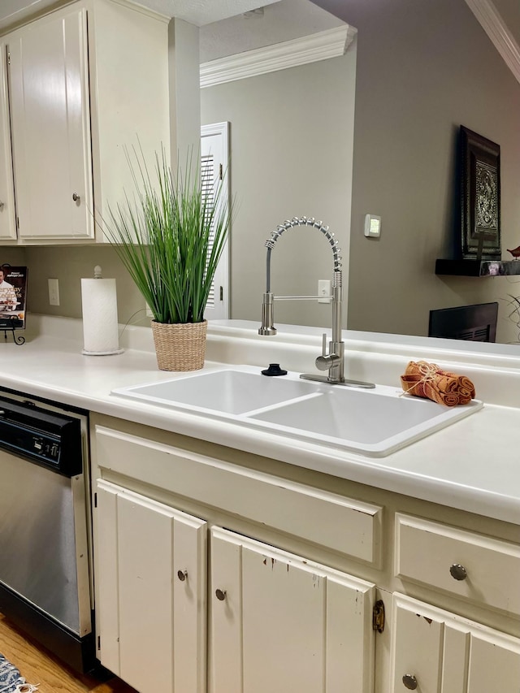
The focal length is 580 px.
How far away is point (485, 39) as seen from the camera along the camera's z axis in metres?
3.55

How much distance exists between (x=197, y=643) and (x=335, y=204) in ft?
7.16

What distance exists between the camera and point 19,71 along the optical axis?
2031 mm

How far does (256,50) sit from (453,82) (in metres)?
1.19

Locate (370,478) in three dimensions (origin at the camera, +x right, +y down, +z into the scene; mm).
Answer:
(181, 217, 949)

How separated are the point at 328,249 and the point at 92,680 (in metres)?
2.14

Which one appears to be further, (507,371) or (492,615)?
(507,371)

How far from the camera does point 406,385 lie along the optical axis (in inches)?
56.2

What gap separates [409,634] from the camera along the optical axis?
93 cm

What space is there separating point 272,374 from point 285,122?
1.90 meters

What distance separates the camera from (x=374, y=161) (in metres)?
2.92

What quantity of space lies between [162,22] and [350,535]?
1759 millimetres

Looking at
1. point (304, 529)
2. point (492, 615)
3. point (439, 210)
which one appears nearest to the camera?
point (492, 615)

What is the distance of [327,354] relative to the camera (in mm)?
1646

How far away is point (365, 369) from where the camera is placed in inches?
63.0

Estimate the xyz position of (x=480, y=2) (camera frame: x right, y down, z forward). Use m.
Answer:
(1.20, -1.88, 3.16)

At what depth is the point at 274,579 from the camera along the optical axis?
109cm

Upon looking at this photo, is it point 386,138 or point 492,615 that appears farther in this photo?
point 386,138

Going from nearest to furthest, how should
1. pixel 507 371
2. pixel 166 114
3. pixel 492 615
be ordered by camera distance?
pixel 492 615 < pixel 507 371 < pixel 166 114

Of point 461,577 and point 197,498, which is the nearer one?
point 461,577

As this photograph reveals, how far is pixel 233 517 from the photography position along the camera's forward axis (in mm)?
1182

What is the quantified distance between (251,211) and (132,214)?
56.3 inches

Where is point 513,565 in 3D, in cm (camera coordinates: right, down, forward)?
(36, 31, 83)
